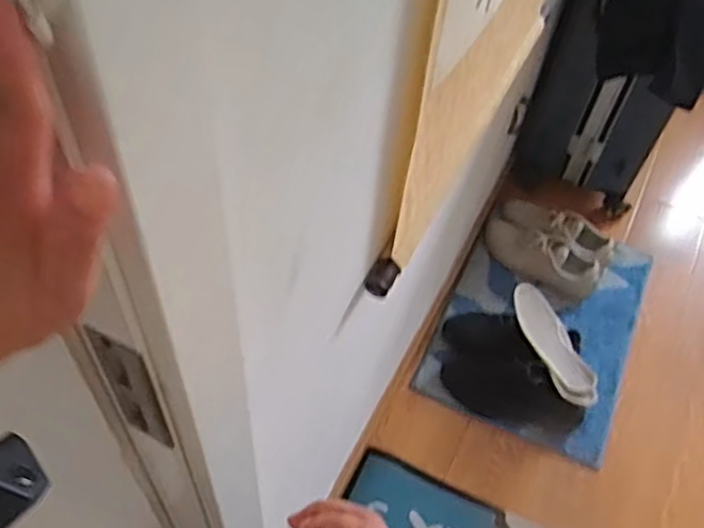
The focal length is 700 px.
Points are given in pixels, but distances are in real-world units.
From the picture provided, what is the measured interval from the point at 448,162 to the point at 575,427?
2.760 ft

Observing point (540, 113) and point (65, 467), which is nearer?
point (65, 467)

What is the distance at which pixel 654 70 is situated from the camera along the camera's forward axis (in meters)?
1.500

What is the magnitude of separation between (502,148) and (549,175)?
0.238 metres

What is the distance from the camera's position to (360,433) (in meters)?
1.346

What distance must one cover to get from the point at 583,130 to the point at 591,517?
83.5 centimetres

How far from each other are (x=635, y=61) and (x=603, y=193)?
0.380m

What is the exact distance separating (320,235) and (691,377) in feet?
4.200

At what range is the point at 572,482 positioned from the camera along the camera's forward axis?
1481mm

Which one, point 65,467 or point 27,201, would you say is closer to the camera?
point 27,201

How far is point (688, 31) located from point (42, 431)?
4.719 feet

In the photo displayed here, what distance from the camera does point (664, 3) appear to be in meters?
1.416

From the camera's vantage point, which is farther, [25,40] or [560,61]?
[560,61]

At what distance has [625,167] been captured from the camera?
1738 millimetres

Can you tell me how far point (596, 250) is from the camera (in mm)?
1706

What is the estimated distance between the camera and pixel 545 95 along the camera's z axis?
159.2cm

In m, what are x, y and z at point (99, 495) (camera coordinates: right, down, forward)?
(-0.459, 0.422, 1.246)

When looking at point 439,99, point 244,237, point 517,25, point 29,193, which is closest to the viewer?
point 29,193

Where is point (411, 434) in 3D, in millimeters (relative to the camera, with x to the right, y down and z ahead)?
(126, 364, 1503)

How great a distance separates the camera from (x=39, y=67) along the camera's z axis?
199mm

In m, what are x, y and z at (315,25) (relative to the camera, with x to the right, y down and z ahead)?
(-0.021, -0.136, 0.398)

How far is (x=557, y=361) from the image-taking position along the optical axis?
1.451 m

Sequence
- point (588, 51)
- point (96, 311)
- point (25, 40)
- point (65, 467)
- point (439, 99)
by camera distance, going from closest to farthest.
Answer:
point (25, 40) < point (96, 311) < point (439, 99) < point (65, 467) < point (588, 51)
